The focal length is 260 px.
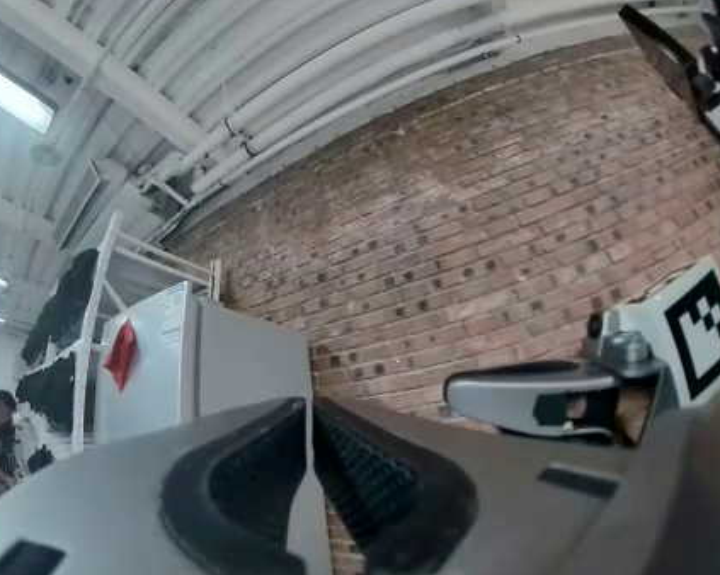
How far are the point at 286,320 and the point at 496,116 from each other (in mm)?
1339

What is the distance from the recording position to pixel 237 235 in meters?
1.394

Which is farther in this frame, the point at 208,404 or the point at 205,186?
the point at 205,186

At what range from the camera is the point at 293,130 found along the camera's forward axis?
1161mm

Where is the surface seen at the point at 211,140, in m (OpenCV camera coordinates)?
(-0.757, -0.787, 1.076)

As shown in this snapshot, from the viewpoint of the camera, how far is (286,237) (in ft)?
4.070

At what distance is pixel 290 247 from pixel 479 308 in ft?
2.834

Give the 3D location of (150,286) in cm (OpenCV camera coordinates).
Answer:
(-108.3, 1.0, 106.0)

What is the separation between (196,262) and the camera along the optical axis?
148.6 centimetres

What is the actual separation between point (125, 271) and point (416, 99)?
5.670ft

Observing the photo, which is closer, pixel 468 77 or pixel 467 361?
pixel 467 361

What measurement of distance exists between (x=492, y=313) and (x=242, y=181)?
1.659 metres

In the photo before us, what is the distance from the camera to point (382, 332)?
0.937 metres

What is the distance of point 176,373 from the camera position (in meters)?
0.412

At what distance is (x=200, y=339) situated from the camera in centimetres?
49.1

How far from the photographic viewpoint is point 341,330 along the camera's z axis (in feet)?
3.264

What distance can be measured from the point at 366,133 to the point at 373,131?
0.128 feet

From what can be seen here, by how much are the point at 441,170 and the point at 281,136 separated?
82.2 cm

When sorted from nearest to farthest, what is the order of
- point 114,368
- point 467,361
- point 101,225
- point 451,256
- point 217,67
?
point 114,368 → point 467,361 → point 451,256 → point 217,67 → point 101,225

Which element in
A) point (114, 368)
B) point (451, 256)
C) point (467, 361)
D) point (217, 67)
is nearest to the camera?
point (114, 368)

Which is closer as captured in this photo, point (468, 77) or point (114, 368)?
point (114, 368)

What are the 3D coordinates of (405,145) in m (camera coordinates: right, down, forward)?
(0.240, -0.674, 1.140)

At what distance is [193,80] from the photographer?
3.367 ft
